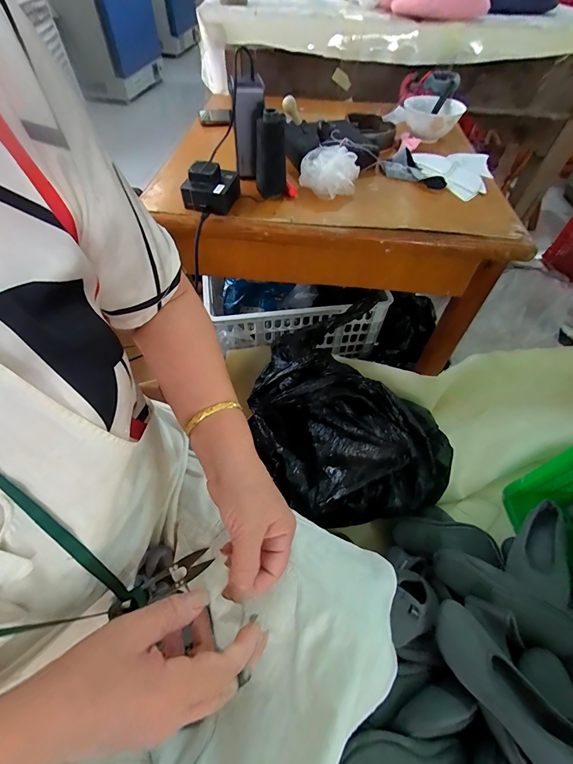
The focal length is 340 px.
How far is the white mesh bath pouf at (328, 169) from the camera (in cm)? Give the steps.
Edge pixels: (300, 172), (359, 172)
Real span ~ 9.7 cm
Span in pixels = 359 - 300 = 59 px
Distance = focal length * real span / span in pixels = 340 * 9.7 / 59 = 55.9 cm
